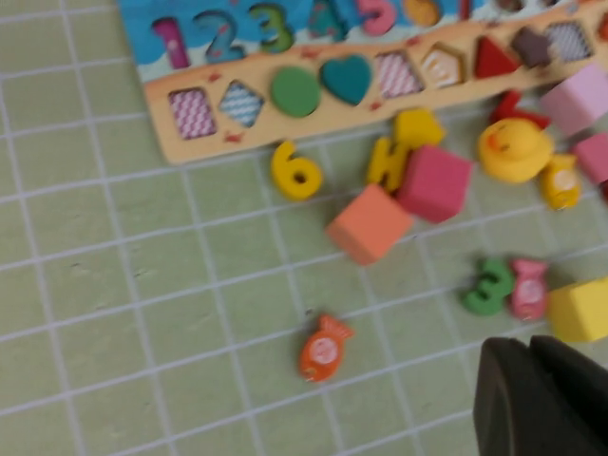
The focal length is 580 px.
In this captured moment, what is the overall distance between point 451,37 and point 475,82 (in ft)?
0.13

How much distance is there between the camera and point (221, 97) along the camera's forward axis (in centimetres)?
39.8

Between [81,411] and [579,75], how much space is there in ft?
1.34

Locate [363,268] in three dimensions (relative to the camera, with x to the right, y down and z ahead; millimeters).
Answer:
(39, 23, 390)

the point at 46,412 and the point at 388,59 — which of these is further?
the point at 388,59

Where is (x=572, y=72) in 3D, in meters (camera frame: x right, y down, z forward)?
(0.214, -0.130, 0.470)

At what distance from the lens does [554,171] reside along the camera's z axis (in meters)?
0.43

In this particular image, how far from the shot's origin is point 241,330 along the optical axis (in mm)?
362

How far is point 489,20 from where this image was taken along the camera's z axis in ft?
1.52

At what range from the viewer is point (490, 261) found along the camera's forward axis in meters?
0.41

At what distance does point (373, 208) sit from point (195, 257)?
0.12 m

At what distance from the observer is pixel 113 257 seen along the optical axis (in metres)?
0.36

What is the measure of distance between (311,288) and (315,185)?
2.70 inches

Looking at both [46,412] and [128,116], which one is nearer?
[46,412]

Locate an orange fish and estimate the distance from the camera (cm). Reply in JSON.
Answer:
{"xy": [324, 347], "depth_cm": 35.8}

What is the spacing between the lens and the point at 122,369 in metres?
0.34

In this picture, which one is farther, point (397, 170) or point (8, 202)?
point (397, 170)

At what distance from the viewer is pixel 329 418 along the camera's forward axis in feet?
1.18
